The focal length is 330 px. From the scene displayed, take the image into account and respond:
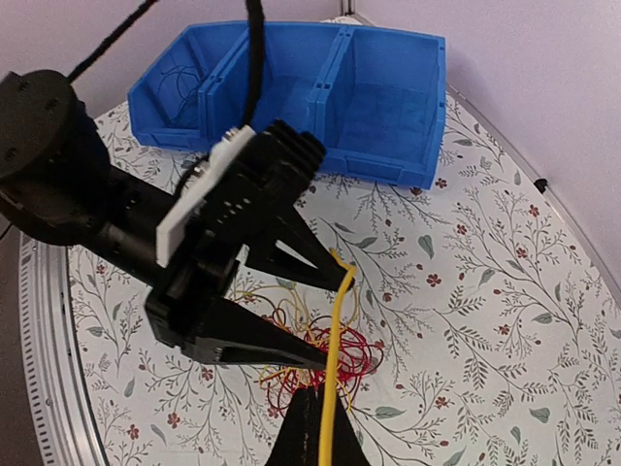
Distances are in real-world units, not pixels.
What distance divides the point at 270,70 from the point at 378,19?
0.307 meters

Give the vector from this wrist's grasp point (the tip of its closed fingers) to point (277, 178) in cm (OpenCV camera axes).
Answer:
(-1.7, -7.5, 5.0)

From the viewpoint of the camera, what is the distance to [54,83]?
109 millimetres

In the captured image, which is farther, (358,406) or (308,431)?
(358,406)

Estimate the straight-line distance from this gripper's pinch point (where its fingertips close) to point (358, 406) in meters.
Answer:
0.264

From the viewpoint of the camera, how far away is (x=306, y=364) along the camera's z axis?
185 mm

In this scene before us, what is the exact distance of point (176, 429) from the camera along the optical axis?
315 mm

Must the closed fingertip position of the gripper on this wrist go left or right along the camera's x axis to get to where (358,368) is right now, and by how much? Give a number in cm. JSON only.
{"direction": "right", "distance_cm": 4.9}

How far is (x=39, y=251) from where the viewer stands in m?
0.447

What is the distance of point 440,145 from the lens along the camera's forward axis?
13.85 inches

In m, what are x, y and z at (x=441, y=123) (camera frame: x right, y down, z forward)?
(0.145, -0.120, 0.340)

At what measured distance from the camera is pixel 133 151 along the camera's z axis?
524mm

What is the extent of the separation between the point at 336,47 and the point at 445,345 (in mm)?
415

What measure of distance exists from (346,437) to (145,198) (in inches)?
6.59

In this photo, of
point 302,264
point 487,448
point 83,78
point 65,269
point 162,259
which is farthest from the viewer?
point 83,78

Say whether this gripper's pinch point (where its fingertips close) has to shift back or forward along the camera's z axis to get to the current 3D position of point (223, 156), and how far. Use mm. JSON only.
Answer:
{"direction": "forward", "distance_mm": 42}

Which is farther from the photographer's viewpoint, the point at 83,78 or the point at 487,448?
the point at 83,78

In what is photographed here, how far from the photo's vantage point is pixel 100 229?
16.7 cm

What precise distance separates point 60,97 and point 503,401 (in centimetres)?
45.1

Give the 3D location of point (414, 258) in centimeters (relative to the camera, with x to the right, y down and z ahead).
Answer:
(12.4, 3.4, 38.7)

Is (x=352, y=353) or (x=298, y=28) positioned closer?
(x=352, y=353)

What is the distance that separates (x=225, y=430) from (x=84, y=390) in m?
0.213

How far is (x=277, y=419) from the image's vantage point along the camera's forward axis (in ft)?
1.039

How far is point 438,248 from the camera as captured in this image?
0.390 metres

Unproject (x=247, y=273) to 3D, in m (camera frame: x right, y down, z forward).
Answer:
(-0.079, 0.052, 0.399)

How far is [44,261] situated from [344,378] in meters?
0.518

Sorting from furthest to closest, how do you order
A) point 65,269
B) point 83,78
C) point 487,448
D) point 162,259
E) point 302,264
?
point 83,78 > point 65,269 > point 487,448 > point 302,264 > point 162,259
